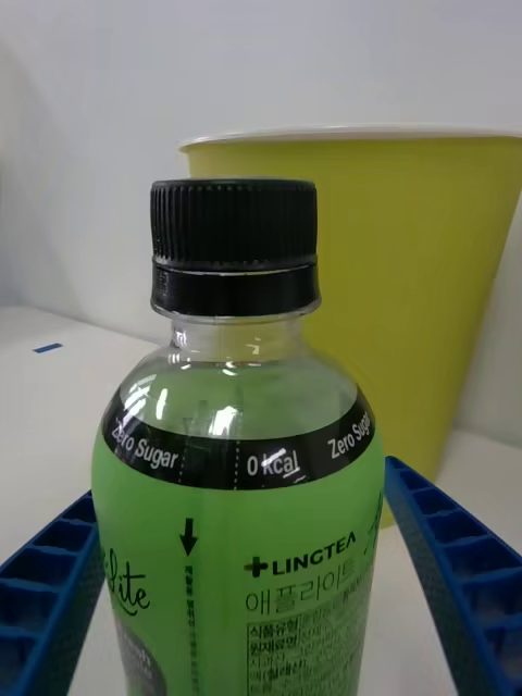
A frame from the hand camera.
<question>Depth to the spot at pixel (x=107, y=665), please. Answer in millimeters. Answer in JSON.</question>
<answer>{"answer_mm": 197}</answer>
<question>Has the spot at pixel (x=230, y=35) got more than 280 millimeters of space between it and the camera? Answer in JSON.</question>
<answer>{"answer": true}</answer>
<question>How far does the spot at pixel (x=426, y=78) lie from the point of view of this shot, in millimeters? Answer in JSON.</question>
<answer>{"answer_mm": 319}</answer>
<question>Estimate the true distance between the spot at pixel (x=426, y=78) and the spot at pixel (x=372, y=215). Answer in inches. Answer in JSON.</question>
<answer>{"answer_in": 8}</answer>
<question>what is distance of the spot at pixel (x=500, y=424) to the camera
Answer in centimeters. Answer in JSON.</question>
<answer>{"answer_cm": 37}</answer>
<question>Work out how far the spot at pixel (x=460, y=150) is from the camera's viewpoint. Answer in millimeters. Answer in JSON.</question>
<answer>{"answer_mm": 175}</answer>
